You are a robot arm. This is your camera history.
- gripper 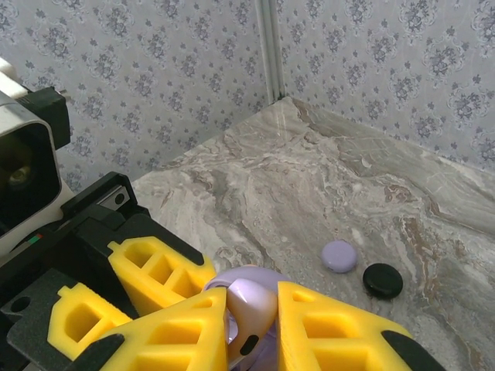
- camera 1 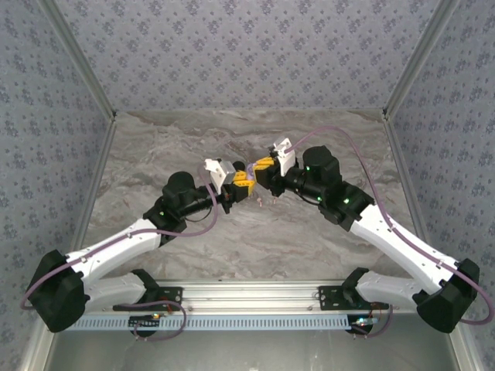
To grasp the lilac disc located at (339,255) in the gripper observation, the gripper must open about five centimetres.
